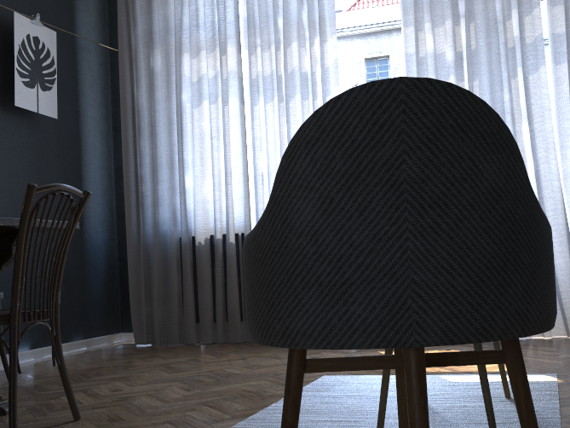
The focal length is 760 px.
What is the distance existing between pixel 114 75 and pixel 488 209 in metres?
4.79

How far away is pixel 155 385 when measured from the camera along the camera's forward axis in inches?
134

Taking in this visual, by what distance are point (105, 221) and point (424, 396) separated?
4.48 m

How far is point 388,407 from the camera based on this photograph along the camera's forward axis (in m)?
2.57

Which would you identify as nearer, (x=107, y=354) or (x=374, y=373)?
(x=374, y=373)

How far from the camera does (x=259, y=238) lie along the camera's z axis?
1452 mm

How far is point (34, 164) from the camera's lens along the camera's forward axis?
15.8 feet

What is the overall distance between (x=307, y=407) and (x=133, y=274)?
9.70 ft

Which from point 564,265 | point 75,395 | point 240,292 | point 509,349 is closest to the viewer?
point 509,349

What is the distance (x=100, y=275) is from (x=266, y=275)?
4183mm

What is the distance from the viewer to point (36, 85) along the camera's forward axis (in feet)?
15.5

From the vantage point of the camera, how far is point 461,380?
3022mm

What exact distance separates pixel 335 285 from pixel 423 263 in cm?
16

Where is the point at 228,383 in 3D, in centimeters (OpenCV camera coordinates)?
(-25, 75, 335)

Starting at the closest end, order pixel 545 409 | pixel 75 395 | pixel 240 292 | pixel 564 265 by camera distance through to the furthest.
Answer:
pixel 545 409 < pixel 75 395 < pixel 564 265 < pixel 240 292

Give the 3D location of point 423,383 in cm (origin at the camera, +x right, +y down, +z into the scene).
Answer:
(24, 30, 131)

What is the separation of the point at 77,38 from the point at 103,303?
186 cm

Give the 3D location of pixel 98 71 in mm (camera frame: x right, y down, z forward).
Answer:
(-1354, -1036, 5577)

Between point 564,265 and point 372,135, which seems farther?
point 564,265

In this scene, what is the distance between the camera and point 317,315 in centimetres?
134

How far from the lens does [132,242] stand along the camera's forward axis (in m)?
5.38

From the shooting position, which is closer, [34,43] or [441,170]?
[441,170]

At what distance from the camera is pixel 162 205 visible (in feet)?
17.6
